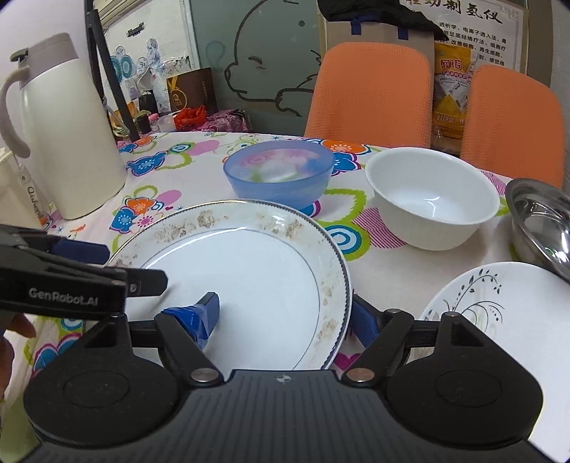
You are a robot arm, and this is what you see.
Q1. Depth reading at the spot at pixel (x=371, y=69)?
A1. I'd estimate 61.8 centimetres.

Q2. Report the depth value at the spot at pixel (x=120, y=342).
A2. 6.5 centimetres.

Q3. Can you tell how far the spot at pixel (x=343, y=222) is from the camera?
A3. 22.9 centimetres from the camera.

